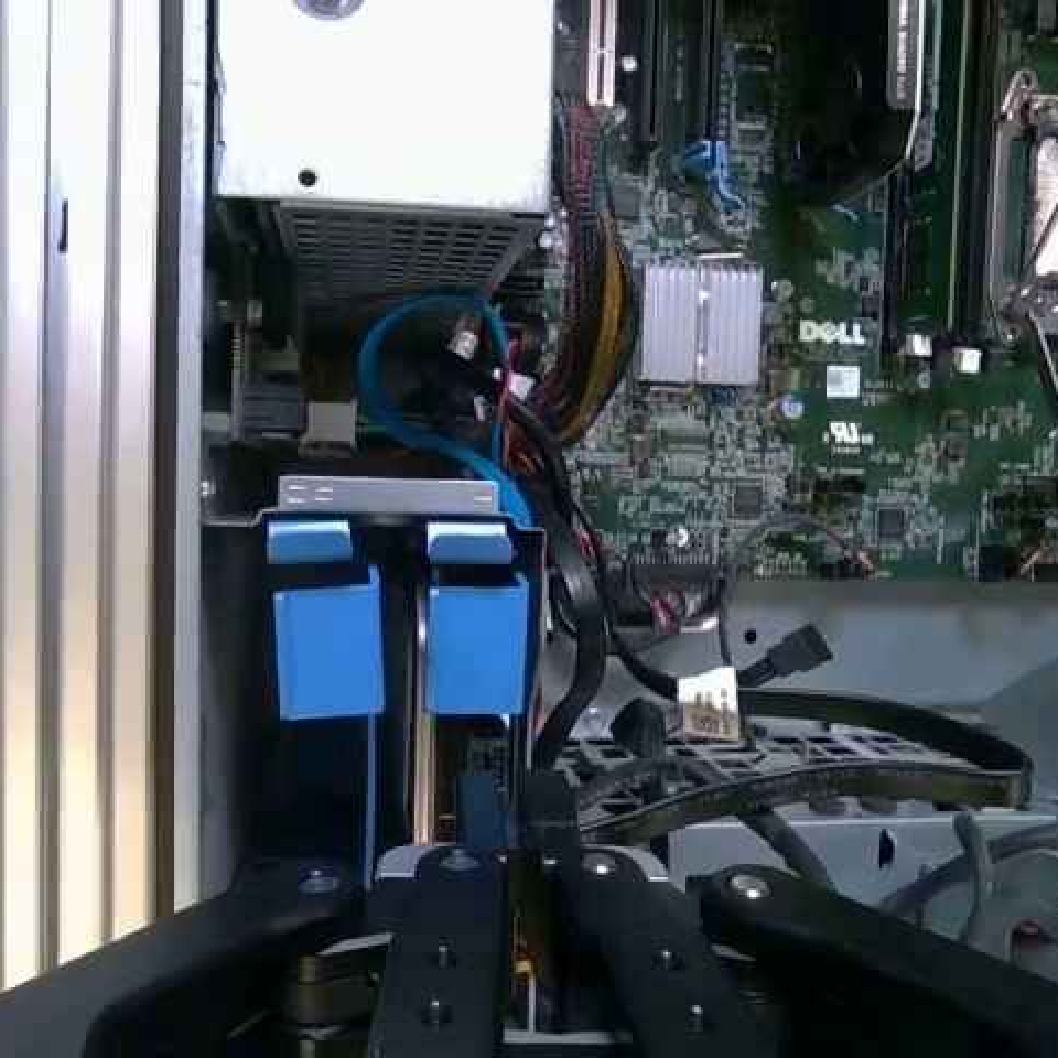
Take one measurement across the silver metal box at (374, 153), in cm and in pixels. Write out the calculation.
Real size: about 6.1 cm
Edge pixels: (219, 153), (549, 153)
Size in pixels = 549 - 219 = 330 px
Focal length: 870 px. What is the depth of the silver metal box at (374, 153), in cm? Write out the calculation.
Depth = focal length * real size / size in pixels = 870 * 6.1 / 330 = 16.1 cm
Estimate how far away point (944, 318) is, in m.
0.294
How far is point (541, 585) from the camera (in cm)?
18.0
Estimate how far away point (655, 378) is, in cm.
30.9
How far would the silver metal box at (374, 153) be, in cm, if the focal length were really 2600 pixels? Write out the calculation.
Depth = focal length * real size / size in pixels = 2600 * 6.1 / 330 = 48.1 cm
